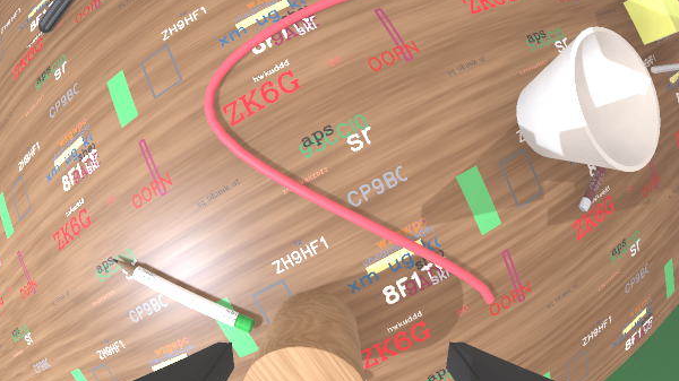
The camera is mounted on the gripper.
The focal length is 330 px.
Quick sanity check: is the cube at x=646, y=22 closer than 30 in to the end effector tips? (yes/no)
yes
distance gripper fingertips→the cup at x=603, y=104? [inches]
8.9 in, roughly.
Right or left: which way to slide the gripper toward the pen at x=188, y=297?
That's left.
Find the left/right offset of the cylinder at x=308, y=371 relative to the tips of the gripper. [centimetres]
Around 1.3 cm to the left.
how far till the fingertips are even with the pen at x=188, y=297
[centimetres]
9.7 cm or so.
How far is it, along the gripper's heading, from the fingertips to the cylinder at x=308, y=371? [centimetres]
Around 2.9 cm to go.
